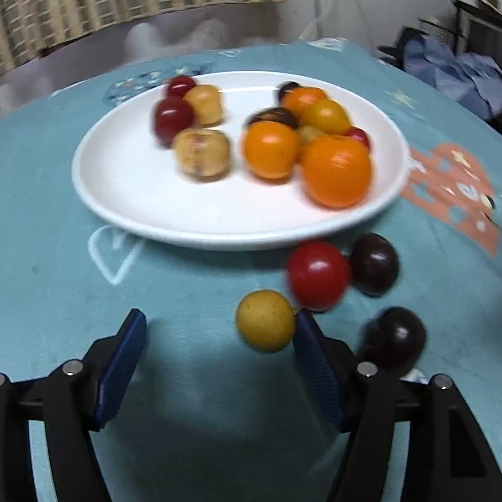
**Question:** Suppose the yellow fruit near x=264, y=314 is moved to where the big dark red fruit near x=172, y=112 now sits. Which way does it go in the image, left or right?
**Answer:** left

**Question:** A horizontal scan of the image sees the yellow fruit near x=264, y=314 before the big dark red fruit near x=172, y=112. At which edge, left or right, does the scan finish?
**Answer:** left

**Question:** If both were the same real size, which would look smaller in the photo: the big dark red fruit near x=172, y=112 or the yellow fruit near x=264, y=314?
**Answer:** the big dark red fruit

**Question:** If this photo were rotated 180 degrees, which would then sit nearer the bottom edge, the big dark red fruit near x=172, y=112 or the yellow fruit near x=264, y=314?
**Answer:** the big dark red fruit

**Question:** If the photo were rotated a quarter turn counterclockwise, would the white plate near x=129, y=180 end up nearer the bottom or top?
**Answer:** bottom

